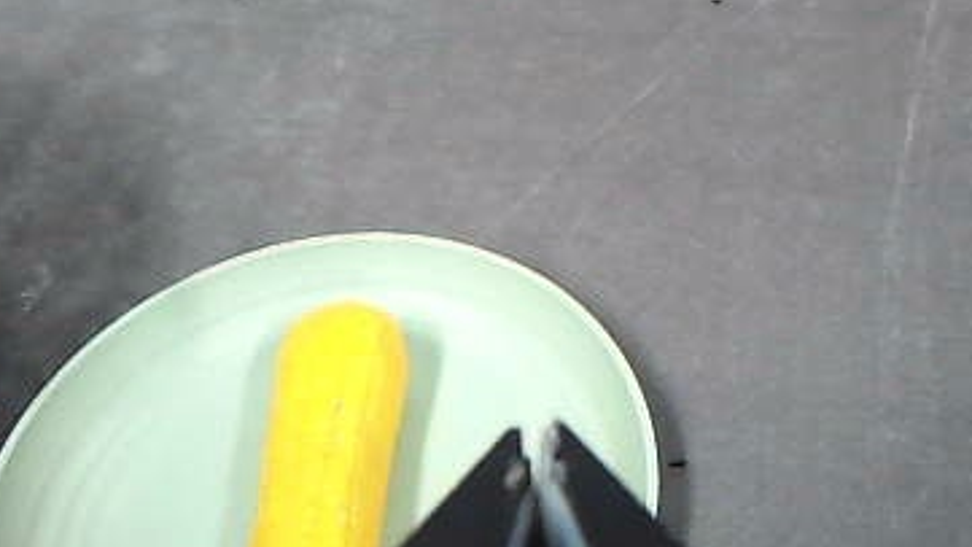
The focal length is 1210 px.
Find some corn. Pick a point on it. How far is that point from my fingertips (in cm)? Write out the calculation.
Where the fingertips would meet: pixel (537, 456), depth ~ 13.4 cm
Corn: pixel (340, 386), depth ~ 36.0 cm
Ahead = object depth - fingertip depth = 36.0 - 13.4 = 22.6 cm
Right of the fingertips ~ -5.9 cm
Down from the fingertips ~ 2.3 cm
Total distance = sqrt(ahead**2 + right**2 + down**2) = sqrt(22.6**2 + (-5.9)**2 + 2.3**2) = 23.5 cm
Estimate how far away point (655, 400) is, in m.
0.399
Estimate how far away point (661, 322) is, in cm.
42.1
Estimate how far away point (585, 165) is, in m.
0.479
